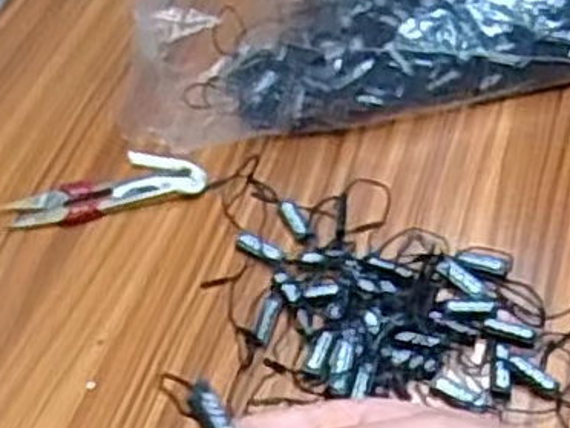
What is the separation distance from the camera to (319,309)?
0.484 metres

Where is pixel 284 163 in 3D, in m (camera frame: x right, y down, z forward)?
(0.000, -0.029, 0.566)

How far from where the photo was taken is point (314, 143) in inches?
22.30

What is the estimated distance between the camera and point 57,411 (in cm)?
46.5

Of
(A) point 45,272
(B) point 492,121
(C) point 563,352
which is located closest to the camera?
(C) point 563,352

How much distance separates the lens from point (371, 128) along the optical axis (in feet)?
1.857

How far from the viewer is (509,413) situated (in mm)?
446

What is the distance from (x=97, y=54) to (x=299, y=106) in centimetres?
14.2

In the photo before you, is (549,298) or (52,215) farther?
(52,215)

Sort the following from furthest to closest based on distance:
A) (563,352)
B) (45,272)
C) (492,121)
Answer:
(492,121) → (45,272) → (563,352)

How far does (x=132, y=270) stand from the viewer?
51.2 cm

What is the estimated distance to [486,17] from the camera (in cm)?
55.6

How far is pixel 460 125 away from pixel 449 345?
163 mm

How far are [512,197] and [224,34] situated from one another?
20.2 cm

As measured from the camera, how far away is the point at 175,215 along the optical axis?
20.98 inches

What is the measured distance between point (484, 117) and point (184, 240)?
19.4 centimetres

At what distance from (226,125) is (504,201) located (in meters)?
0.163

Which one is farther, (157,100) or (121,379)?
(157,100)

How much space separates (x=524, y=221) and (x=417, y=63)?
4.42 inches

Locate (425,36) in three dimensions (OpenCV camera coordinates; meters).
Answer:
(0.080, -0.101, 0.549)

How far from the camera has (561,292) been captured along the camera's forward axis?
0.485m

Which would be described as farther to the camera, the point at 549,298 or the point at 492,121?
the point at 492,121

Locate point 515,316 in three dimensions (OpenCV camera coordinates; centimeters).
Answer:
(11.4, 5.1, 47.7)
